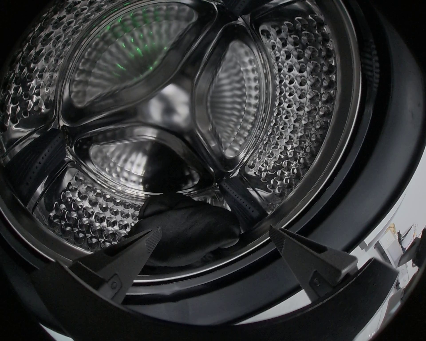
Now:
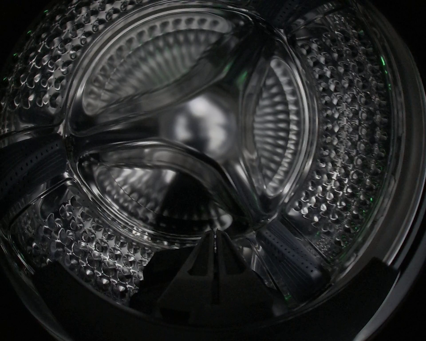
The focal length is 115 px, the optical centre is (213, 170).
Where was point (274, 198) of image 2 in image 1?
[232, 159]
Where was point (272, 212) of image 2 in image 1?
[232, 170]
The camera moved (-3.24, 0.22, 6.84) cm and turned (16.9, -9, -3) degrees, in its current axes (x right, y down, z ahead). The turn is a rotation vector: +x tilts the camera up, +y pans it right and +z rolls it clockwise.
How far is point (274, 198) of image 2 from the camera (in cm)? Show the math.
Match in image 1: (232, 159)
Lens distortion: too large to triangulate
Depth by eye ≈ 24.8 cm
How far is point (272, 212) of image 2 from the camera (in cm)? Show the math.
Match in image 1: (232, 170)
Lens distortion: too large to triangulate
Depth by eye ≈ 24.3 cm
